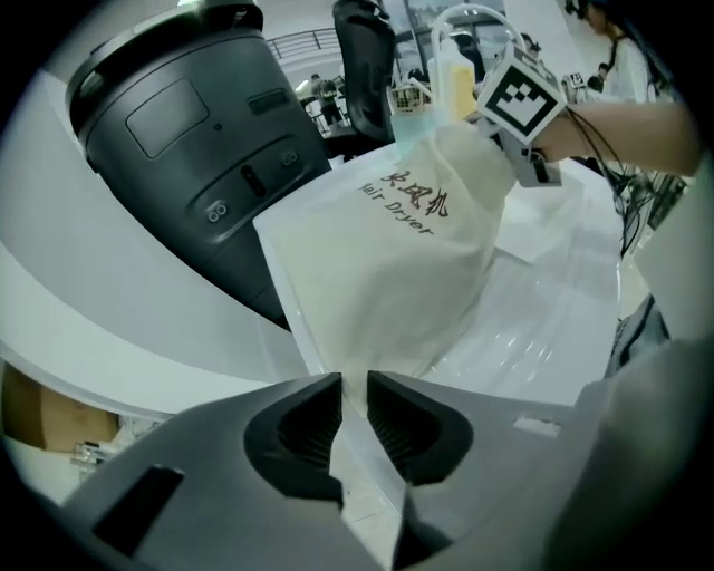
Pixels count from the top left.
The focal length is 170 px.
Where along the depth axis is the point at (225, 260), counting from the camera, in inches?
14.9 in
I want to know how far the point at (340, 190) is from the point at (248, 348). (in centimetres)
39.6 cm
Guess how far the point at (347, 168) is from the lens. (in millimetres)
307 mm
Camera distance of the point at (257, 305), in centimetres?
50.9 cm
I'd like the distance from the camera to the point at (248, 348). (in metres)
0.341 m
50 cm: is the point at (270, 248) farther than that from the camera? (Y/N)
N
